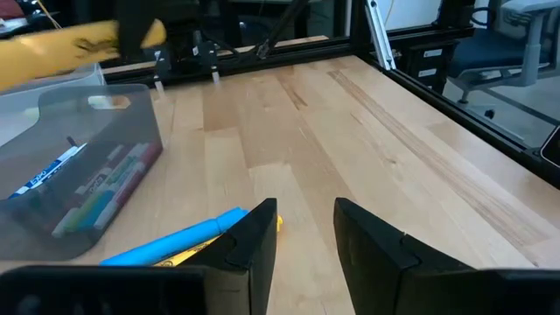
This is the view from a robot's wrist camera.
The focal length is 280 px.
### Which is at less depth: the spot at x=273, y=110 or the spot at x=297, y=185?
the spot at x=297, y=185

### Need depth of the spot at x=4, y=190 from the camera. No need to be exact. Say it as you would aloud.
thirty centimetres

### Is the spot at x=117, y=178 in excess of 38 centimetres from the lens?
no

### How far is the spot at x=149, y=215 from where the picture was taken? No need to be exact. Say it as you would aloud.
twenty-eight centimetres

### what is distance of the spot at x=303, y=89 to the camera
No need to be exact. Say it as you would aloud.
forty-nine centimetres

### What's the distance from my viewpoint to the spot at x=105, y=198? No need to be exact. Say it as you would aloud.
twenty-seven centimetres

